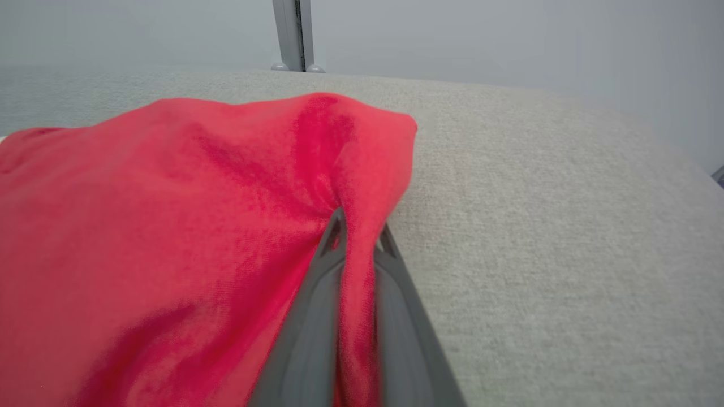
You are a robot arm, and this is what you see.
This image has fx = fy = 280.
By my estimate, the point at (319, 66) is 54.0cm from the camera.
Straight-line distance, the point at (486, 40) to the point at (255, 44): 42.1cm.
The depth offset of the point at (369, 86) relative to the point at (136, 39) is -25.6cm.
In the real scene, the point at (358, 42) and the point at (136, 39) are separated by 43.0cm, point to point.
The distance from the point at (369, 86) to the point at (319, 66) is 33.6cm.
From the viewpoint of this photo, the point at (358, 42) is 50.3cm away.
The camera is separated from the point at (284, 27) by 49.3cm.
